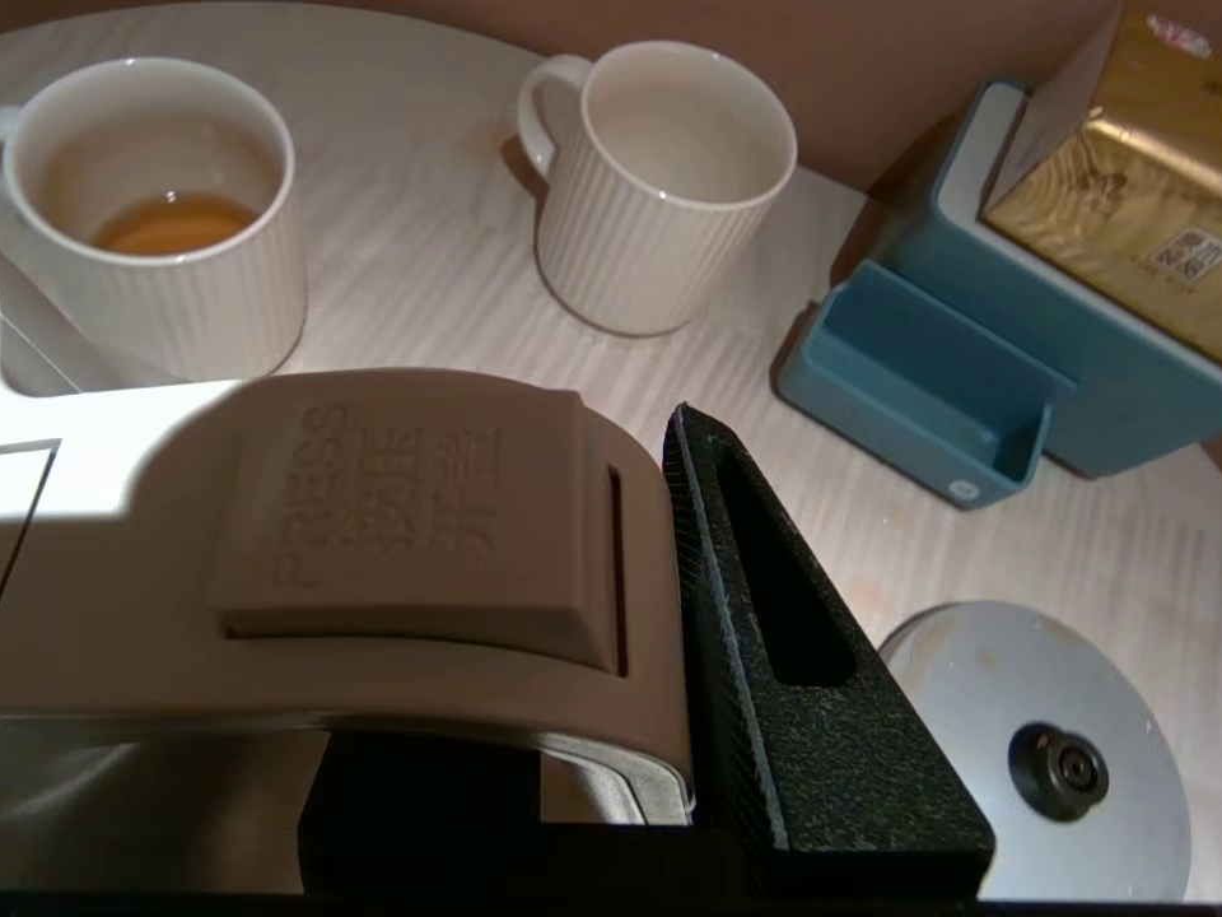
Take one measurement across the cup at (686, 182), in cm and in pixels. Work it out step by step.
True size ≈ 10.6 cm
Edge pixels: (545, 203), (794, 166)
Size in pixels = sqrt((794 - 545)^2 + (203 - 166)^2) = 252 px
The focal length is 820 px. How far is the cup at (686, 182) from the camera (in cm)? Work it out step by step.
Distance = focal length * true size / size in pixels = 820 * 10.6 / 252 = 34.5 cm
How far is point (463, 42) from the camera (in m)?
0.461
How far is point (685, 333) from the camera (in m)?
0.404
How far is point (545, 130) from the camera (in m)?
0.399
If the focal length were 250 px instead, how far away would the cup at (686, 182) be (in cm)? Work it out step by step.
Distance = focal length * true size / size in pixels = 250 * 10.6 / 252 = 10.5 cm
